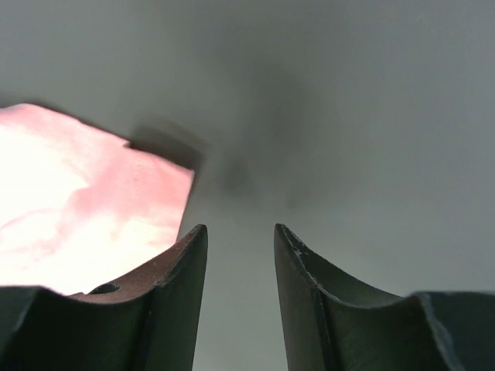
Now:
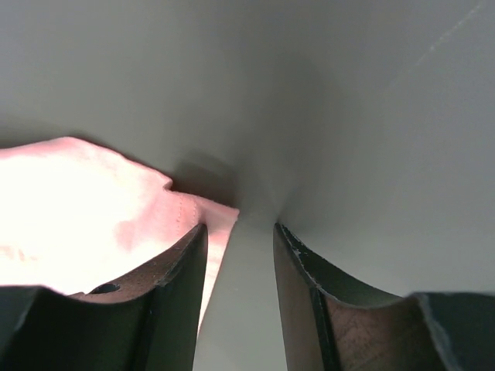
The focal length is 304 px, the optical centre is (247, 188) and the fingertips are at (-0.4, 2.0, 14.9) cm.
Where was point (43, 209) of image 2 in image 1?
out of view
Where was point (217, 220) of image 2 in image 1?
[175, 181]
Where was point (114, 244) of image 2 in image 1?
[71, 214]
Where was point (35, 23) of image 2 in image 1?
out of view
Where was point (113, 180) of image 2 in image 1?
[70, 147]
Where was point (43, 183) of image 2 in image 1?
out of view
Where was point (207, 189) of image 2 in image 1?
[164, 150]
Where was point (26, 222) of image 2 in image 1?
out of view
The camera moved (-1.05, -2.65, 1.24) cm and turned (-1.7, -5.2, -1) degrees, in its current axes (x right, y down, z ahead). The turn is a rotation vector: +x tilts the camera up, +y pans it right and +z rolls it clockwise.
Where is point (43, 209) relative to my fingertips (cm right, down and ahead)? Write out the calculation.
In image 1: out of view, so can't triangulate
Estimated depth: about 19.0 cm
Right of the camera: about -12.9 cm
Down from the camera: about 1.4 cm
Offset = (right, down, depth) - fingertips = (-12.9, 1.4, 19.0) - (-0.4, 2.0, 14.9) = (-12.5, -0.6, 4.1) cm
Would closing now pinch that exact spot? no
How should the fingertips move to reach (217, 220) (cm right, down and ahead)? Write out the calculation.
In image 1: (175, 181)
Lens distortion: small
With the camera's turn undone = (175, 181) rotated by (1.7, 5.2, 1) degrees = (204, 171)
Parallax in y = 171 - 220 = -49 px
Pixels from centre = 171 - 188 = -17 px
Depth = (focal length * move down - pixels from centre * move ahead) / parallax = (304 * (-2.65) - (-17) * 1.24) / (-49) = (-805.6 - (-21.08)) / (-49) = -784.52 / (-49) = 16.0 cm
Right of the camera = (x - centre x) * depth / focal length = (217 - 247) * 16.0 / 304 = -1.6 cm
Down from the camera = (y - centre y) * depth / focal length = (220 - 188) * 16.0 / 304 = 1.7 cm
Offset = (right, down, depth) - fingertips = (-1.6, 1.7, 16.0) - (-0.4, 2.0, 14.9) = (-1.2, -0.3, 1.1) cm
Would closing now pinch that exact spot? maybe
